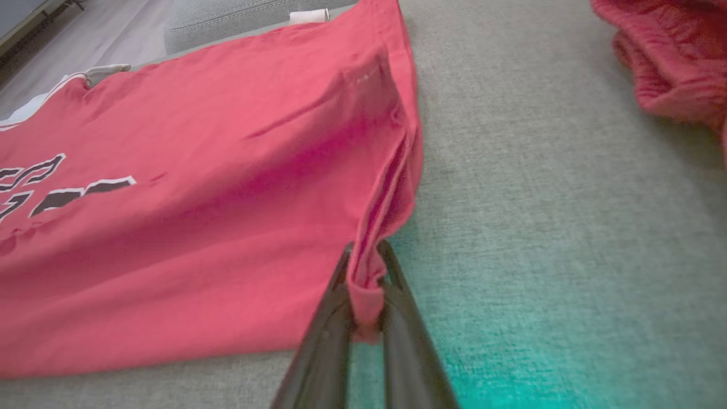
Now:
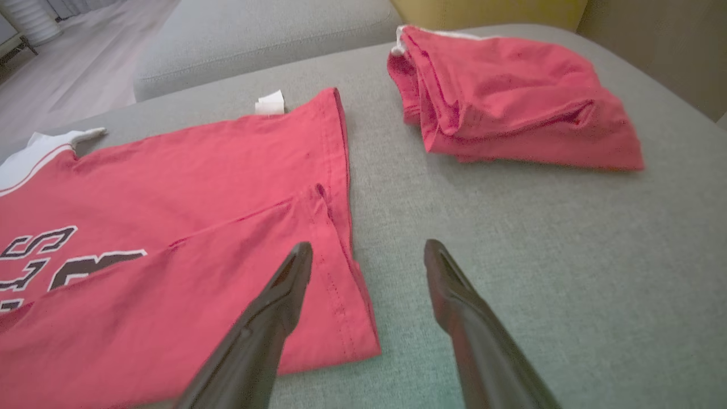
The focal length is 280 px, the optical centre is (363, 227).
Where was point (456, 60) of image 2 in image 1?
out of view
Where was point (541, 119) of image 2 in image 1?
out of view
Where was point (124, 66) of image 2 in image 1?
[165, 21]
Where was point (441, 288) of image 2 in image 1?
on the gripper
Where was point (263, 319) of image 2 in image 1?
on the gripper
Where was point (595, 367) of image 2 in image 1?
out of view
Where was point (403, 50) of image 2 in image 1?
out of view
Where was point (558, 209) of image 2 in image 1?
out of view
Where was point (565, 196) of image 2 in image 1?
out of view
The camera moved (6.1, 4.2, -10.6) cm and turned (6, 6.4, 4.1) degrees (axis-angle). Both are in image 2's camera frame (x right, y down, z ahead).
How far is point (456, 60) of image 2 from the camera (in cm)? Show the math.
Same point in image 1: out of view, so can't triangulate
Depth ≈ 19.9 cm
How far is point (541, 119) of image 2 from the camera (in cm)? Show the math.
Same point in image 1: out of view, so can't triangulate
Depth ≈ 17.1 cm
